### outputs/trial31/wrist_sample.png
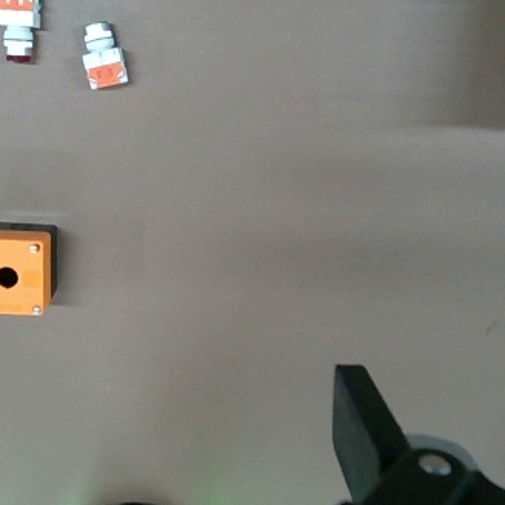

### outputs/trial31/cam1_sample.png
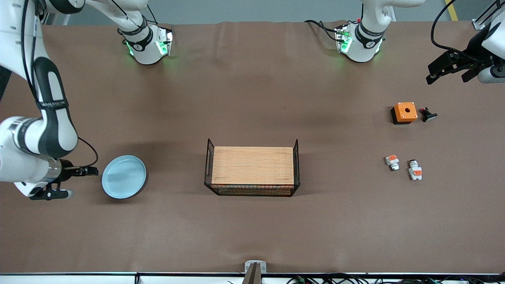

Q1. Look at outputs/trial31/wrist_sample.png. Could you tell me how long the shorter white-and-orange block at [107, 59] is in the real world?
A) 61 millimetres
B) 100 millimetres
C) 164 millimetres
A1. A

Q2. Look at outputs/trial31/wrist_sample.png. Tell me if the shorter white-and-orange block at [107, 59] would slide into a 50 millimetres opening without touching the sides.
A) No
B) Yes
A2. B

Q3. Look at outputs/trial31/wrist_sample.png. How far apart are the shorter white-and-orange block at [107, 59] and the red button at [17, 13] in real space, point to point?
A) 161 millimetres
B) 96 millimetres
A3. B

